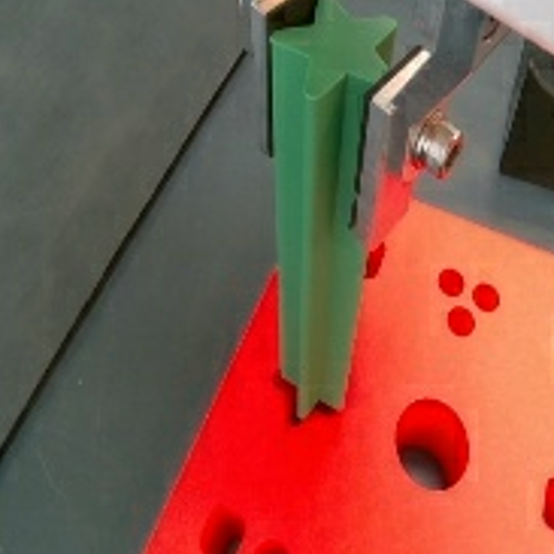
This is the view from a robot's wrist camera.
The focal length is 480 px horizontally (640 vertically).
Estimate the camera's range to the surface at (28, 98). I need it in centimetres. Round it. 32 cm or so.
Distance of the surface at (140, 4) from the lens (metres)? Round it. It's roughly 0.39 m from the lens.
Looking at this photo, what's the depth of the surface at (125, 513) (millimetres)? About 283 mm.
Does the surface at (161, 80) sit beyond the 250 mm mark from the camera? Yes.
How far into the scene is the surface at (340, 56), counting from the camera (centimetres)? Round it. I'd say 13 cm.
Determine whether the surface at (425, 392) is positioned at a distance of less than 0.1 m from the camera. No.
